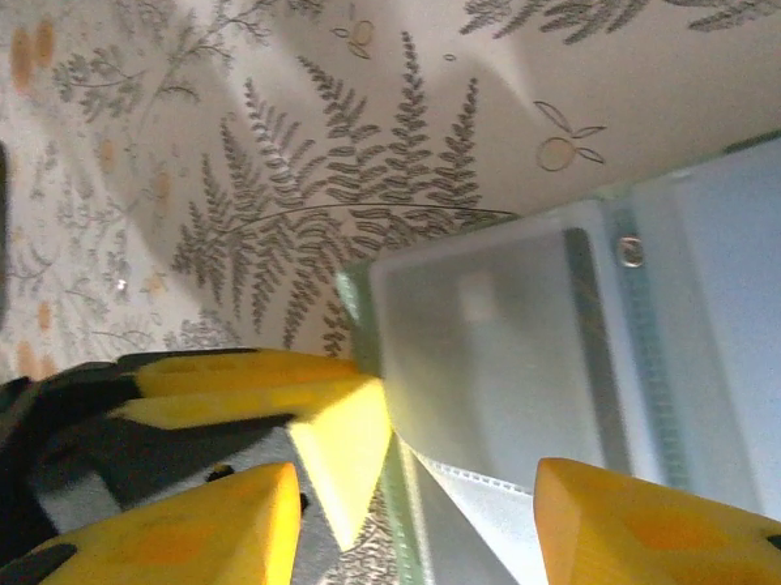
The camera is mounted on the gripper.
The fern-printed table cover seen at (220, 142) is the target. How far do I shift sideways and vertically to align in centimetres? 7.5 left, 4.1 up
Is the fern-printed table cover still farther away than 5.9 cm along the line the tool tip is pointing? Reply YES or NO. YES
